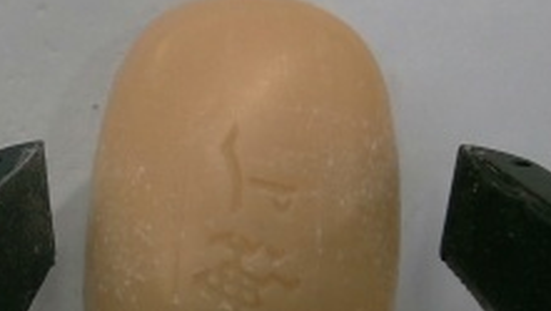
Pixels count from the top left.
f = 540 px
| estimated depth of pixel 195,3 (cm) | 10.0 |
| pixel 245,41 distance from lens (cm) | 9.1 |
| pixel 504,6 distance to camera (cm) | 14.0 |
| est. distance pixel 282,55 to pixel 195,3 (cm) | 2.2 |
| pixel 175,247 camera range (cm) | 8.2 |
